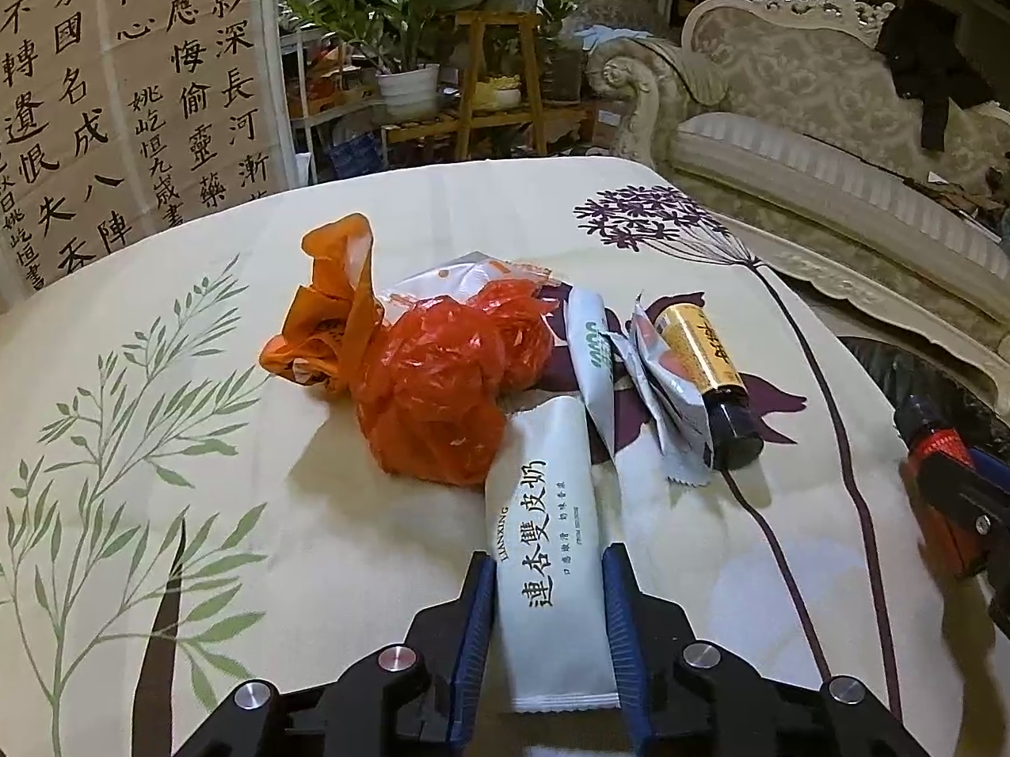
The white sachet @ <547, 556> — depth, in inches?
roughly 4.8in
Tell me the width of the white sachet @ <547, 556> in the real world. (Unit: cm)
roughly 2.7cm
